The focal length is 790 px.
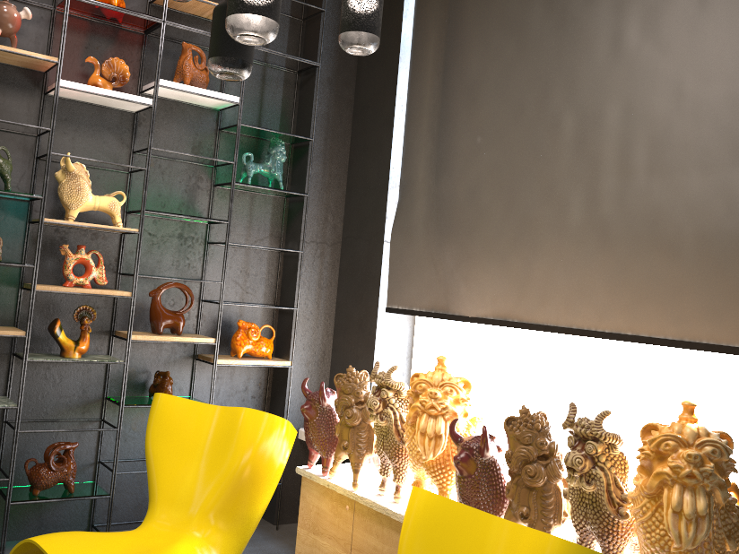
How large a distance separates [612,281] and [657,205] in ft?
1.18

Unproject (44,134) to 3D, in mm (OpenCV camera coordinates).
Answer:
(-1634, -718, 3900)

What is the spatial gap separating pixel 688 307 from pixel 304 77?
2.80 metres

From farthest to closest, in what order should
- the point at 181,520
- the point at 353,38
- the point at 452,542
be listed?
the point at 353,38 → the point at 181,520 → the point at 452,542

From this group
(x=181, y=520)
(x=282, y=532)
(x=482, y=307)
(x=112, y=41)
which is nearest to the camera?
(x=181, y=520)

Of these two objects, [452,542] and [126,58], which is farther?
[126,58]

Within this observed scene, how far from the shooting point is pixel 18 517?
405 cm

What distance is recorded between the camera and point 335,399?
3.66 m

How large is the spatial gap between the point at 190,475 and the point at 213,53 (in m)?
1.90

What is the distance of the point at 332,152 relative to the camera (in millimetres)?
4864

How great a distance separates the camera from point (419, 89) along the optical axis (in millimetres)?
4428

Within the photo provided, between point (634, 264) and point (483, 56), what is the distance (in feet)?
4.63

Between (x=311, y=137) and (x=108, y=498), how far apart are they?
2.35m

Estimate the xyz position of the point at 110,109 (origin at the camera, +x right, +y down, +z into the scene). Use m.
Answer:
(-1.41, -0.91, 4.23)

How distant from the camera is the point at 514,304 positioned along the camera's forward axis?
3.73 m

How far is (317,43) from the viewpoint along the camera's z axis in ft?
15.7

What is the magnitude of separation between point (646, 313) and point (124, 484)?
288 cm

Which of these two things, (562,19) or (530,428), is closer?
(530,428)

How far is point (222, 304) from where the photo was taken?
14.3 ft

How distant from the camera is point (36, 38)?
13.1 feet

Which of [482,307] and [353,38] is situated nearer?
[482,307]

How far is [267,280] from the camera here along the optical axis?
4.84m

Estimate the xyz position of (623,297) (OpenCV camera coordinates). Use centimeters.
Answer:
(103, 8, 325)
